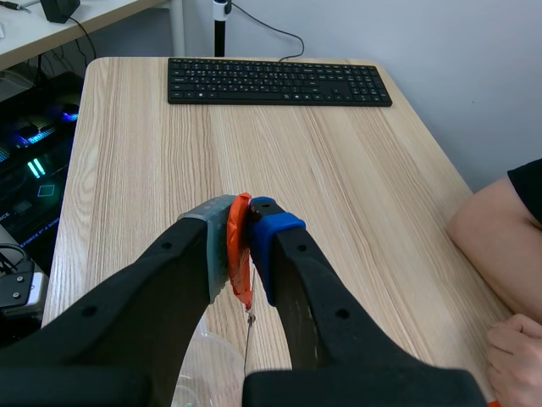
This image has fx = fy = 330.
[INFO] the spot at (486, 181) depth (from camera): 0.754 meters
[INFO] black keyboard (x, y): (279, 82)
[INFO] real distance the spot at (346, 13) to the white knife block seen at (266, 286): no white knife block in view
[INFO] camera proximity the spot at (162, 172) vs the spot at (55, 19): the spot at (162, 172)
